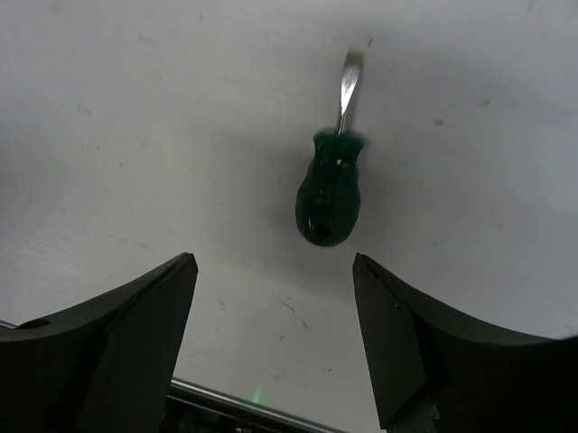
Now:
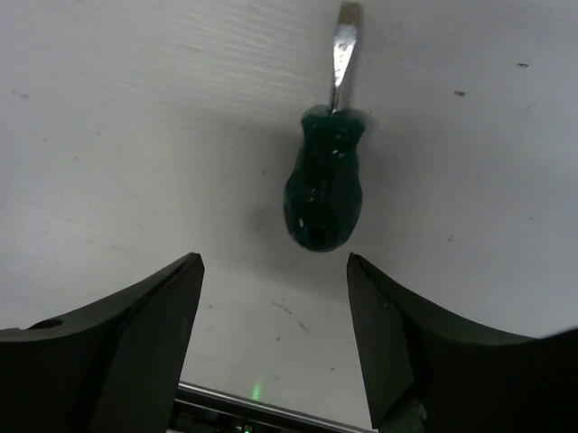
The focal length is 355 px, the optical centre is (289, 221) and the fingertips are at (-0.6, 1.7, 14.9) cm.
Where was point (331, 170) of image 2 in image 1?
[336, 177]
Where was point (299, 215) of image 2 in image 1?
[308, 214]
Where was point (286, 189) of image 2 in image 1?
[298, 194]
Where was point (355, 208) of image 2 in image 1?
[354, 210]
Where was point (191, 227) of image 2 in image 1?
[211, 228]
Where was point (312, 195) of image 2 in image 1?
[319, 196]
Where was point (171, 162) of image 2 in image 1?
[200, 171]
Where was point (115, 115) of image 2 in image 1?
[159, 130]
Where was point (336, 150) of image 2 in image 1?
[340, 160]
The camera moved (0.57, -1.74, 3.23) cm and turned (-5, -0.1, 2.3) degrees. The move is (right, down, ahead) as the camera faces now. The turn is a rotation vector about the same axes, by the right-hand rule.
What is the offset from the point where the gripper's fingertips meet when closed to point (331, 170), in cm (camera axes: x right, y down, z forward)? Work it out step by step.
Match in image 1: (336, 177)
Lens distortion: small
With the camera's turn undone = (336, 177) rotated by (5, 0.1, -2.3) degrees = (335, 143)
Disparity in y = 143 − 170 = -27 px
Pixels from centre = 143 − 221 = -78 px
Depth = (focal length × move down − pixels from centre × move ahead) / disparity = (355 × (-1.74) − (-78) × 3.23) / (-27) = (-617.7 − (-251.94)) / (-27) = -365.76 / (-27) = 13.5 cm
Right of the camera = (x − centre x) × depth / focal length = (331 − 289) × 13.5 / 355 = 1.6 cm
Down from the camera = (y − centre y) × depth / focal length = (170 − 221) × 13.5 / 355 = -1.9 cm
Offset = (right, down, depth) − fingertips = (1.6, -1.9, 13.5) − (-0.6, 1.7, 14.9) = (2.2, -3.6, -1.4) cm
Is that point where the fingertips would close? no
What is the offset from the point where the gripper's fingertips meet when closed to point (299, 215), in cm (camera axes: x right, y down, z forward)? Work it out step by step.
Match in image 1: (308, 214)
Lens distortion: small
With the camera's turn undone = (308, 214) rotated by (5, 0.1, -2.3) degrees = (308, 182)
Disparity in y = 182 − 215 = -33 px
Pixels from centre = 182 − 221 = -39 px
Depth = (focal length × move down − pixels from centre × move ahead) / disparity = (355 × (-1.74) − (-39) × 3.23) / (-33) = (-617.7 − (-125.97)) / (-33) = -491.73 / (-33) = 14.9 cm
Right of the camera = (x − centre x) × depth / focal length = (299 − 289) × 14.9 / 355 = 0.4 cm
Down from the camera = (y − centre y) × depth / focal length = (215 − 221) × 14.9 / 355 = -0.3 cm
Offset = (right, down, depth) − fingertips = (0.4, -0.3, 14.9) − (-0.6, 1.7, 14.9) = (1.0, -2.0, 0.0) cm
Is that point where the fingertips would close? maybe
